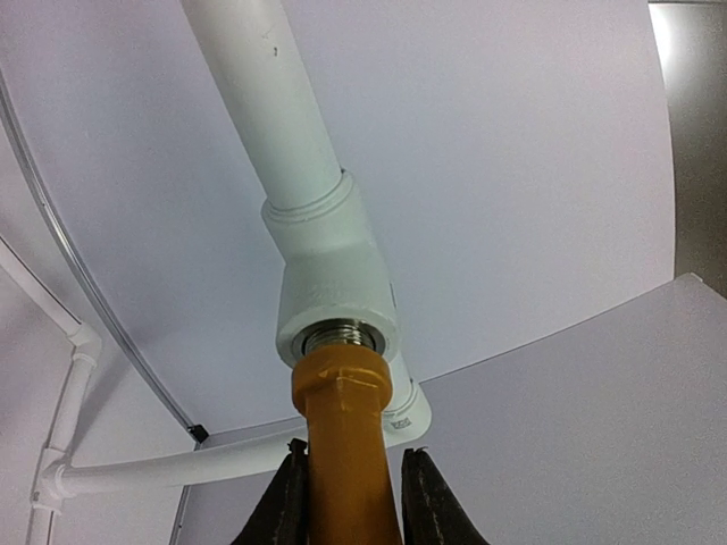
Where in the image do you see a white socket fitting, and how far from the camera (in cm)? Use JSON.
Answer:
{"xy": [335, 298], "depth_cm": 10.4}

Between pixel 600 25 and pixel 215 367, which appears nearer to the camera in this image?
pixel 600 25

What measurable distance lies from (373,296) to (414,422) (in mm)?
127

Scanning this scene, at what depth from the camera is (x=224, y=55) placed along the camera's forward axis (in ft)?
0.28

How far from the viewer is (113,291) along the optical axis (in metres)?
0.51

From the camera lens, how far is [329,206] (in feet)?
0.39

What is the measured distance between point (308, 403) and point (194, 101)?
0.44m

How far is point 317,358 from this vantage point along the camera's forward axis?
0.09 meters

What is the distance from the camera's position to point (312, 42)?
0.40 meters

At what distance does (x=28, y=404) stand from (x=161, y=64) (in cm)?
42.3

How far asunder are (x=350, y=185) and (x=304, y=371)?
6.1cm

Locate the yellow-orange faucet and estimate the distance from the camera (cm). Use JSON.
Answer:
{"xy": [341, 443], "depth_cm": 7.8}

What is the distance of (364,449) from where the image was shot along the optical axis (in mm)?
77

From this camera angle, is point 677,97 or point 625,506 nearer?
point 625,506

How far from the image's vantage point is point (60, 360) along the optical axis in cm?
37.7

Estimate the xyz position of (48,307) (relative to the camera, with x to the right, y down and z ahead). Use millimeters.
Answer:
(-377, 42, 378)

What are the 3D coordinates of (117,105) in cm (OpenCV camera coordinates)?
(-30.2, -21.4, 40.3)

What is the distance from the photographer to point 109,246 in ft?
1.58

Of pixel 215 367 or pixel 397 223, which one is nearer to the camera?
pixel 397 223
